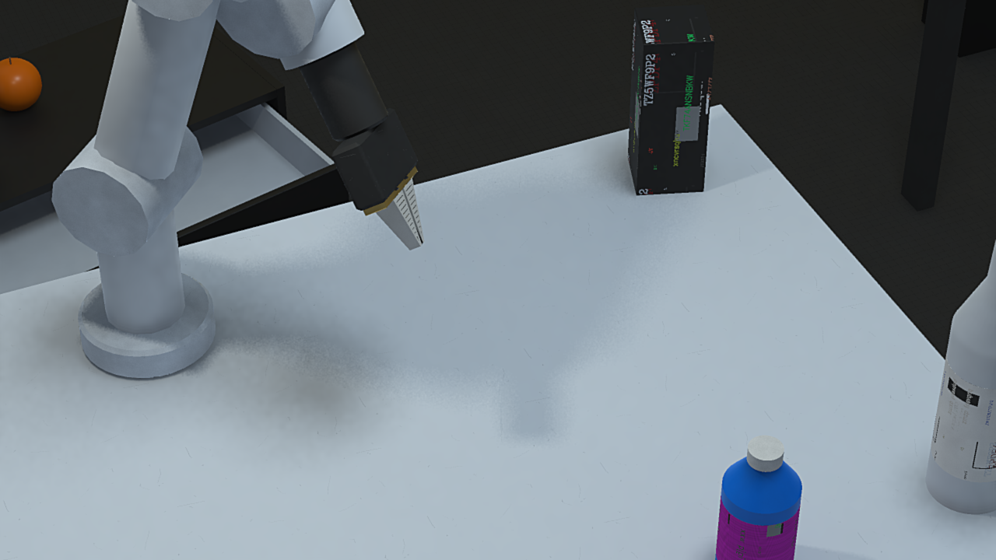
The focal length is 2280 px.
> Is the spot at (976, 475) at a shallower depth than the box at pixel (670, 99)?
Yes
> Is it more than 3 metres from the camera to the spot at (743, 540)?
No
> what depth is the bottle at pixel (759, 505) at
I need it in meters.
1.88 metres
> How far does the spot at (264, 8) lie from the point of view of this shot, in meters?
1.90 metres
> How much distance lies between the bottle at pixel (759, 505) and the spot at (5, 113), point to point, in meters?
1.56 metres
